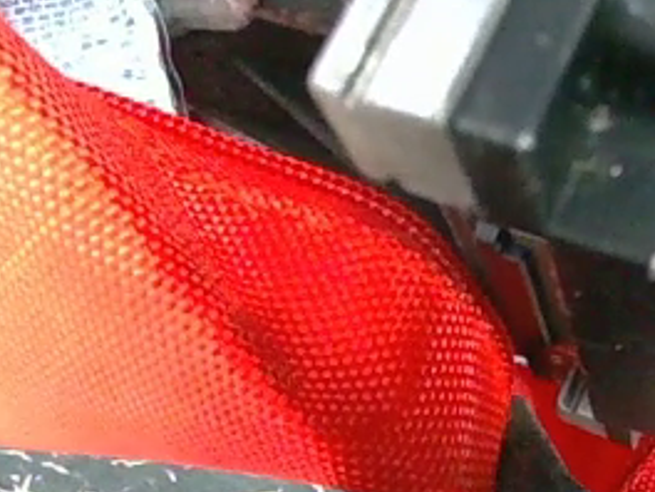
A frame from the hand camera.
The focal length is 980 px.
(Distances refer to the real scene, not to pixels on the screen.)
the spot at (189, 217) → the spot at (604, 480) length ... 7 centimetres.
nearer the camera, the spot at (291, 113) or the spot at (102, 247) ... The spot at (102, 247).
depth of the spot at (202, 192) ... 10 centimetres.
